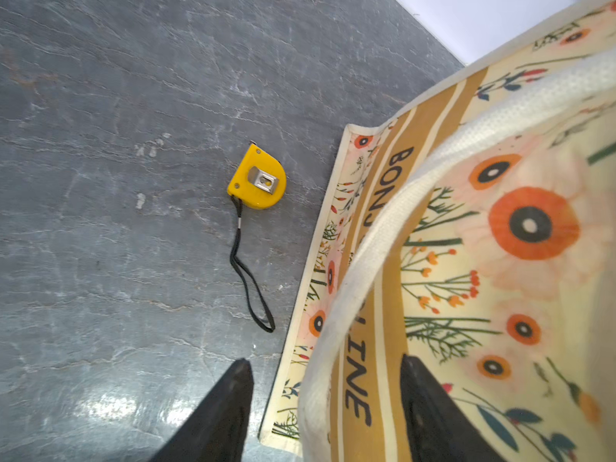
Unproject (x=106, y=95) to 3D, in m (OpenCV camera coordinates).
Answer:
(-0.192, -0.122, 0.258)

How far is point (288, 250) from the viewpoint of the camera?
1.027 ft

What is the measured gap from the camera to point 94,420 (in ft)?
0.743

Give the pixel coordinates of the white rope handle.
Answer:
[467,131]

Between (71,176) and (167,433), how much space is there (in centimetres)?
23.1

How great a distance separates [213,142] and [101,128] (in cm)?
9.8

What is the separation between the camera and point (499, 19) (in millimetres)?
465

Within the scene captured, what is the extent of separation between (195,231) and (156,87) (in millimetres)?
145

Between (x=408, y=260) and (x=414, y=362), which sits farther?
(x=408, y=260)

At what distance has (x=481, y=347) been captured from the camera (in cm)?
12.2

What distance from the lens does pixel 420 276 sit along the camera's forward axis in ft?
0.484

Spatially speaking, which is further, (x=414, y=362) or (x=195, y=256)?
(x=195, y=256)

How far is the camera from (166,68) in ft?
0.927

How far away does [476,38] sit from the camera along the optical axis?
50.3cm

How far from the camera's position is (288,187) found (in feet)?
1.060

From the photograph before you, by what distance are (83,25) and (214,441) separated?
0.353m

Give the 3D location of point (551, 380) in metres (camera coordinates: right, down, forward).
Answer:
(0.101, 0.058, 0.103)

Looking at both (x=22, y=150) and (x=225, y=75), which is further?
(x=225, y=75)

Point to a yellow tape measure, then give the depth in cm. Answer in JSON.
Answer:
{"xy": [258, 182], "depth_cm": 28.1}
